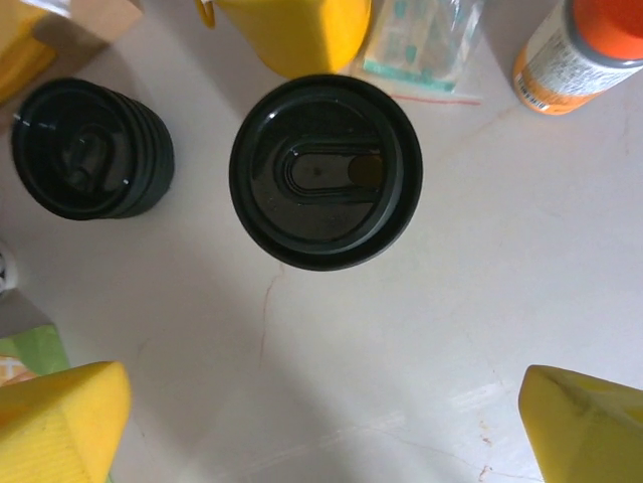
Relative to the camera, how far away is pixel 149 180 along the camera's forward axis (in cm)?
27.0

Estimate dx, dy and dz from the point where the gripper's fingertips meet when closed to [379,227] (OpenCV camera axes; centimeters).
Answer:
(2.4, -3.9, 7.5)

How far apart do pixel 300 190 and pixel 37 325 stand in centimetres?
30.8

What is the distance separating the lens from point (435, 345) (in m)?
0.282

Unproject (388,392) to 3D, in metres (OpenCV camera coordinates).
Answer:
(0.051, 0.111, 0.290)

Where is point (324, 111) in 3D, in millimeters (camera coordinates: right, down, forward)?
(2, -55, 166)

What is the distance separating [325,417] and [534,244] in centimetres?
19.7

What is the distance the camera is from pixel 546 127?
0.260 meters

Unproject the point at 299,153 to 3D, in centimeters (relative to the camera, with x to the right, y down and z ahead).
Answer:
(-0.9, -3.8, 17.1)

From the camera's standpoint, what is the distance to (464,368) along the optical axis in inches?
10.99

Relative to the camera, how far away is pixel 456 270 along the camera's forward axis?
0.276 metres

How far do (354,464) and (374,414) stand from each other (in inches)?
1.72

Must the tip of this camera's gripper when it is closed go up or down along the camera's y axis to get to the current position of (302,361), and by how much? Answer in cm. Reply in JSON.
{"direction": "down", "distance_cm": 5.8}

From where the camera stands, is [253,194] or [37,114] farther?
[37,114]

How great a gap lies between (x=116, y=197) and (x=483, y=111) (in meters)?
0.252

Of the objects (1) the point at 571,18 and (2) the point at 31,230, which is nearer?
(1) the point at 571,18

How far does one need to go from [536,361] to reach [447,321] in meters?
0.065

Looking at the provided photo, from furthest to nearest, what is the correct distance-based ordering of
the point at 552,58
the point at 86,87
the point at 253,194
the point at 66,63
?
the point at 66,63 → the point at 86,87 → the point at 552,58 → the point at 253,194

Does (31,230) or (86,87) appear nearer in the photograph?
(86,87)

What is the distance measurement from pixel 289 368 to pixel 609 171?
26.0 centimetres

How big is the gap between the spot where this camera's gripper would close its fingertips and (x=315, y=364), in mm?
213

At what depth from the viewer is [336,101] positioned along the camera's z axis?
0.166 meters

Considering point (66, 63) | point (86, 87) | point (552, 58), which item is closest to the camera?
point (552, 58)

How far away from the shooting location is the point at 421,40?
0.865 feet

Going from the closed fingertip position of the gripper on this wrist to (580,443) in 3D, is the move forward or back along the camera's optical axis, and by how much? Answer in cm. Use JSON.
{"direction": "back", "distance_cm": 2.0}

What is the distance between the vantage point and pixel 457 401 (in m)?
0.281

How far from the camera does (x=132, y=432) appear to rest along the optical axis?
0.331 metres
